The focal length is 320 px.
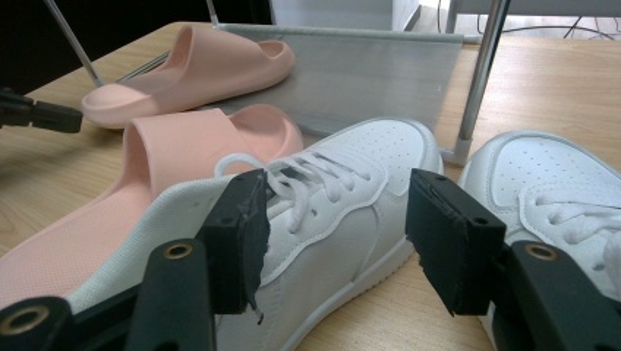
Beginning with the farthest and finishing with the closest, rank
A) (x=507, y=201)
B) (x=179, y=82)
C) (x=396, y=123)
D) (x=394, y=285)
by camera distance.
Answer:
(x=179, y=82), (x=396, y=123), (x=394, y=285), (x=507, y=201)

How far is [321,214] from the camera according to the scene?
0.468 feet

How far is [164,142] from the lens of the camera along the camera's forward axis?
21.4cm

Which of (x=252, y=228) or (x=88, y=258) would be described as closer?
(x=252, y=228)

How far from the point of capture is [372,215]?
0.546ft

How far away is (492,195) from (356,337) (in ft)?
0.363

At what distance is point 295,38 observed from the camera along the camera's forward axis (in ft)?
1.700

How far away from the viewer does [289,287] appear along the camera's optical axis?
0.125m

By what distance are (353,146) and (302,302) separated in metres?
0.105

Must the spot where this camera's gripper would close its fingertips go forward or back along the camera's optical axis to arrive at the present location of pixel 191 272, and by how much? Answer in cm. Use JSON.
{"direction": "back", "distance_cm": 5.3}

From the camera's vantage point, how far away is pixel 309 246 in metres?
0.132

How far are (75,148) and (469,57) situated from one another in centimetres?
49.2

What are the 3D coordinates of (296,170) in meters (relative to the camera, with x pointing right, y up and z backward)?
(-0.007, 0.002, -0.172)

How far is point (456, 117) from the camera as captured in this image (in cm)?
32.0

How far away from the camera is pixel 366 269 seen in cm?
17.9

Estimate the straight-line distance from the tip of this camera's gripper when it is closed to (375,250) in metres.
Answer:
0.076

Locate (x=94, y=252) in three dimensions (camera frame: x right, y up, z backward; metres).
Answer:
(-0.145, -0.052, -0.213)

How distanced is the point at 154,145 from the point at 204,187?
0.291 feet

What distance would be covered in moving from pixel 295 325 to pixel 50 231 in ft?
0.672

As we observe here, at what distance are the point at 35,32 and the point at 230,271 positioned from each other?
132.2 centimetres

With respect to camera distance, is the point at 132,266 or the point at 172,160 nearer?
the point at 132,266

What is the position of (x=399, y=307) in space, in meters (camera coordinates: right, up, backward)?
(0.054, -0.080, -0.192)

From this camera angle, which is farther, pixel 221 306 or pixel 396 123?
pixel 396 123

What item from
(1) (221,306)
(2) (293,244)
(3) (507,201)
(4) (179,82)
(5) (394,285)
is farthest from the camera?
(4) (179,82)

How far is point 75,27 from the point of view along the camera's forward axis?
1029mm

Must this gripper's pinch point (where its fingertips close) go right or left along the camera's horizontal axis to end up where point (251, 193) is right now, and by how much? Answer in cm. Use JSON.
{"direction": "left", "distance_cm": 2.5}

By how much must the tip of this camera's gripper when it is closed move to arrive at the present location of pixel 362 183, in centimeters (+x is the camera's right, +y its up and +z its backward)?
(1.9, 0.2, -5.8)
